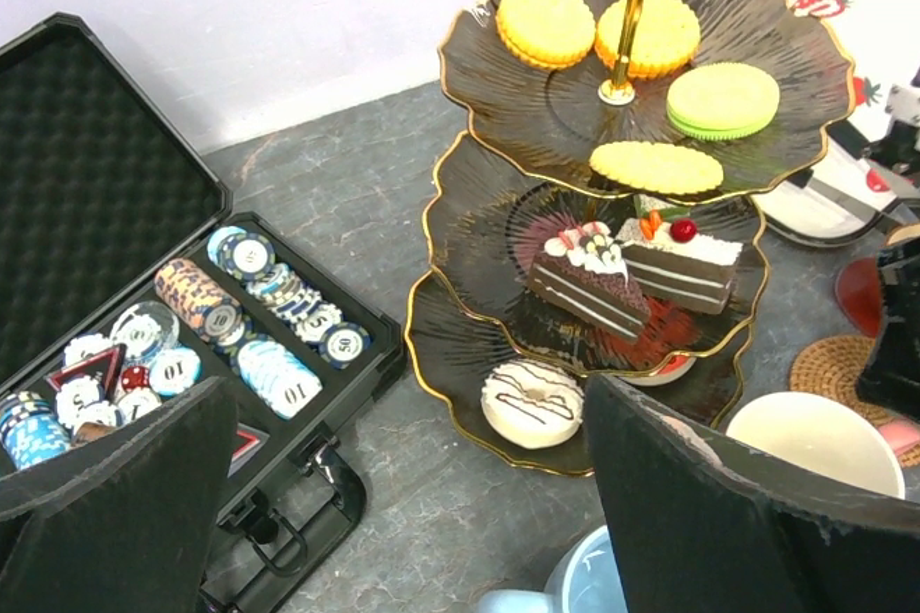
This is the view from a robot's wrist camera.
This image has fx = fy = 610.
the white donut at (531, 397) left or right of hand: right
the wooden coaster at (831, 362) side-to-side offset from the gripper axis: right: 30.5 cm
the white donut at (531, 397) ahead of fingertips along the tool axis: 13.7 cm
the wooden coaster at (831, 362) depth value: 43.5 cm
